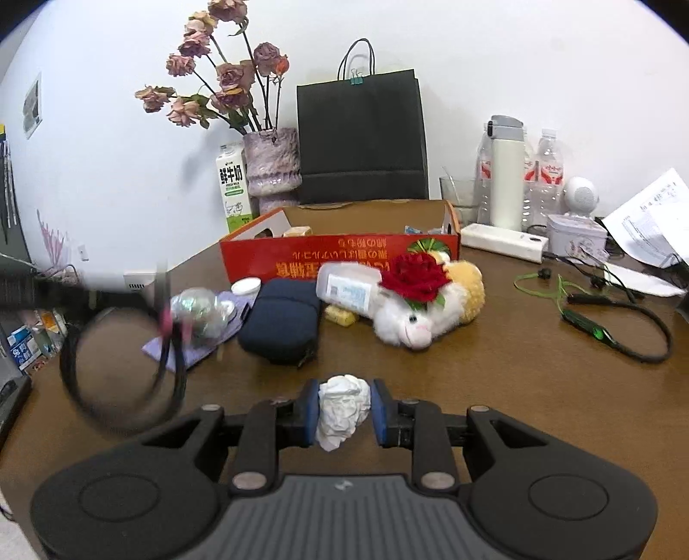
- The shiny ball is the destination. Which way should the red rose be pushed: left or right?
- left
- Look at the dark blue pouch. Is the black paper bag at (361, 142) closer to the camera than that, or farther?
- farther
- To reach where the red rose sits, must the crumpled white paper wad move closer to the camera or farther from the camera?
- farther
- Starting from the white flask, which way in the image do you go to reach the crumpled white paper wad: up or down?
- down
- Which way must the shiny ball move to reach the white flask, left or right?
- right
